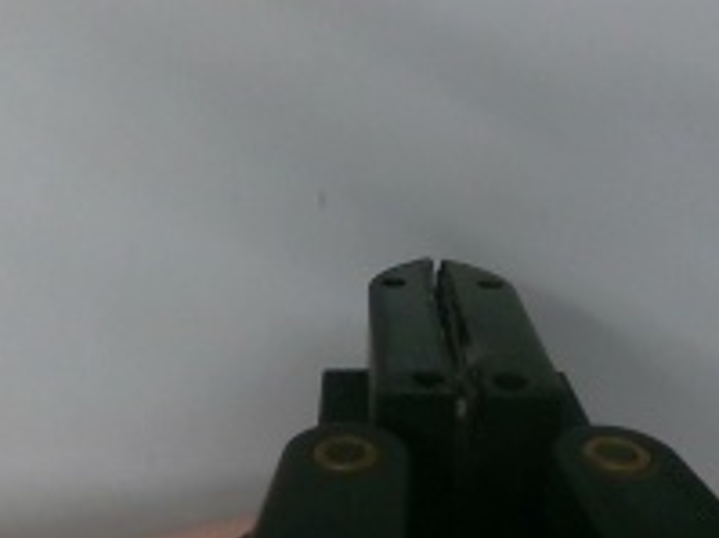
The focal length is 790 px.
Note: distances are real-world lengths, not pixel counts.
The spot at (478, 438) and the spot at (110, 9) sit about 10.2 cm from each other.
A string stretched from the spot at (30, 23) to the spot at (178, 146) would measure 3.4 cm.
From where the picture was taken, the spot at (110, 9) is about 13.4 cm away.
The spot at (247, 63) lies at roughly 13.2 cm from the camera.
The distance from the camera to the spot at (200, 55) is 13.2 cm.
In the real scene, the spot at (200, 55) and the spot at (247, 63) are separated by 0.8 cm, point to point.
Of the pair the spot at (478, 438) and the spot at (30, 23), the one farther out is the spot at (30, 23).
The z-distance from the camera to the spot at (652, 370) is 12.0 cm.
